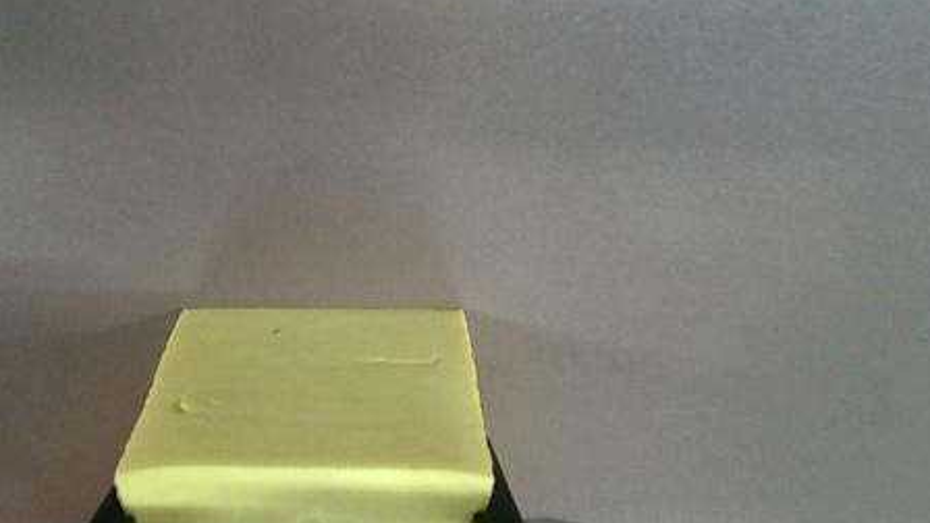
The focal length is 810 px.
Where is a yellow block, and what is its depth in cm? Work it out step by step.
Pixel: (306, 478)
Edges: (119, 492), (488, 492)
Span in pixels = 488 - 119 = 369 px
Real span ≈ 5.7 cm
Depth = focal length * real span / span in pixels = 810 * 5.7 / 369 = 12.5 cm
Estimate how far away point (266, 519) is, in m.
0.122
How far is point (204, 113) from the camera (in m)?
0.165
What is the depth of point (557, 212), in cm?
17.2
